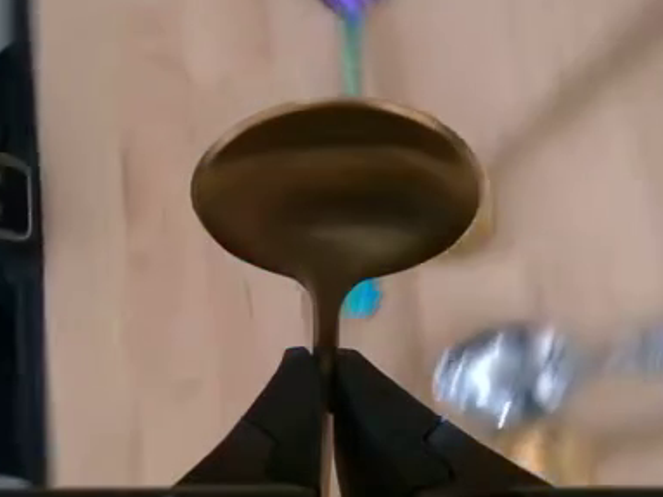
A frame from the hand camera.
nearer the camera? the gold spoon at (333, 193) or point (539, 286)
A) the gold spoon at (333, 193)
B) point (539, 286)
A)
